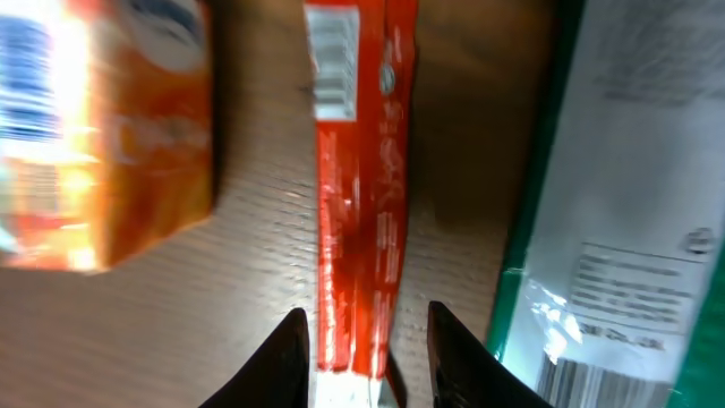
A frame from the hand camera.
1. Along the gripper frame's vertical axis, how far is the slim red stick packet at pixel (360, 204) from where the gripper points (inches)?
Up: 0.9 in.
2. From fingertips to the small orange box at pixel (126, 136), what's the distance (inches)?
2.9 in.
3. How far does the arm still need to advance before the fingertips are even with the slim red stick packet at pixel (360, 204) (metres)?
0.033 m.
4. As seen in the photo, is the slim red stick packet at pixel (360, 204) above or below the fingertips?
Above.
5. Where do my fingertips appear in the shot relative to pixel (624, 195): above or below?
Below.
